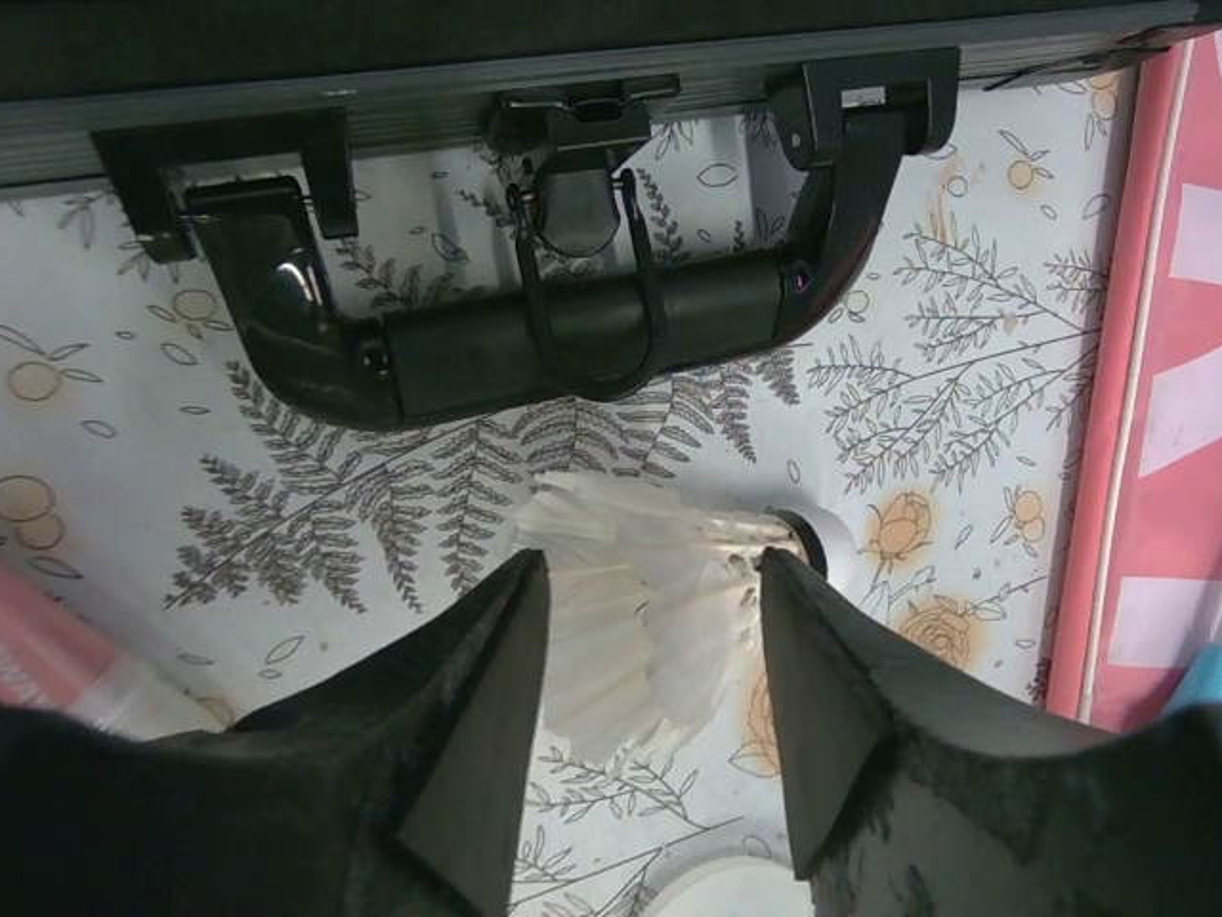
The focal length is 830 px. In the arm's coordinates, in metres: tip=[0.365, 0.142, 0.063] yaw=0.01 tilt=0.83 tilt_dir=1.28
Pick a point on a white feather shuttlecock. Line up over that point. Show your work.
White feather shuttlecock: pixel (652, 558)
Spot straight below the gripper: (594, 531)
Error right in the picture ≈ 0.012 m
Error up in the picture ≈ -0.006 m
Picture right, in the arm's axes = (cos(yaw), sin(yaw)) = (cos(0.01), sin(0.01)) = (1.000, 0.010)
Picture up, in the arm's axes = (-sin(yaw), cos(yaw)) = (-0.010, 1.000)
Move = error right * picture right + error up * picture up = 0.012 * (1.000, 0.010) + (-0.006) * (-0.010, 1.000) = (0.012, -0.006) m
New position = tip + move = (0.365, 0.142) + (0.012, -0.006) = (0.377, 0.136) m
Length of the move = sqrt(0.012^2 + (-0.006)^2) = 0.013 m
Lined up already (within 0.02 m)? 0.013 < 0.02, so yes
